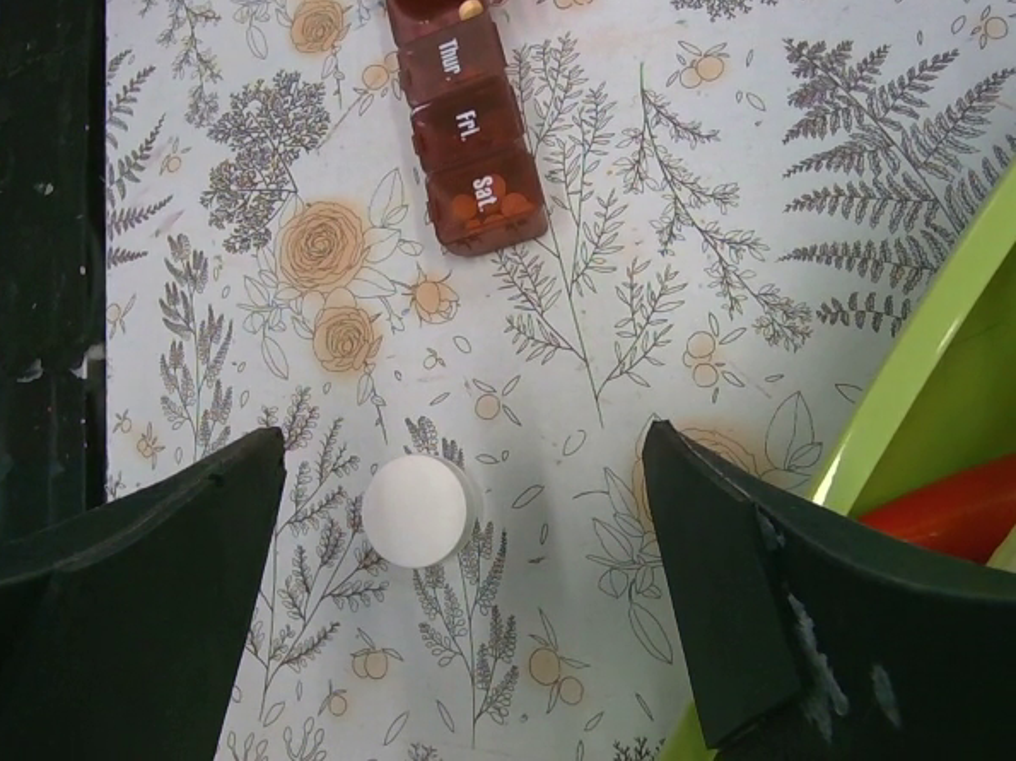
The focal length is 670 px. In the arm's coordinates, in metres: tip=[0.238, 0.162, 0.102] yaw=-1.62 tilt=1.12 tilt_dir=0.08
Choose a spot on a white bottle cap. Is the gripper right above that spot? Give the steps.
White bottle cap: pixel (422, 504)
Where the gripper would land: (531, 471)
Offset right in the picture: about -0.036 m
Offset up in the picture: about -0.012 m
Picture right, in the arm's axes = (cos(yaw), sin(yaw)) = (cos(-1.62), sin(-1.62)) = (-0.049, -0.999)
Picture up, in the arm's axes = (-sin(yaw), cos(yaw)) = (0.999, -0.049)
Move = offset right * picture right + offset up * picture up = -0.036 * (-0.049, -0.999) + (-0.012) * (0.999, -0.049) = (-0.010, 0.037) m
Target = tip + move = (0.238, 0.162) + (-0.010, 0.037) = (0.228, 0.199) m
Distance to move = sqrt((-0.010)^2 + 0.037^2) = 0.038 m
Lined up (within 0.02 m)? 0.038 >= 0.02, so no
